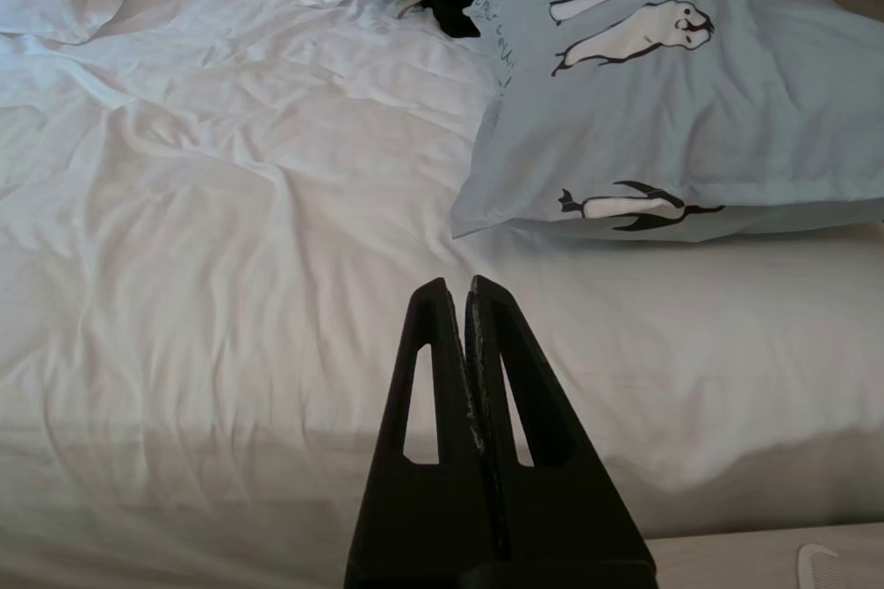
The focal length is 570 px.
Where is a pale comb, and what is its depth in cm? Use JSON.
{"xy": [822, 575], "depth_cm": 34.1}
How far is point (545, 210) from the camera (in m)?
0.38
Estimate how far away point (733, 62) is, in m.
0.38
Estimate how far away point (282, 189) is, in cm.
52.1
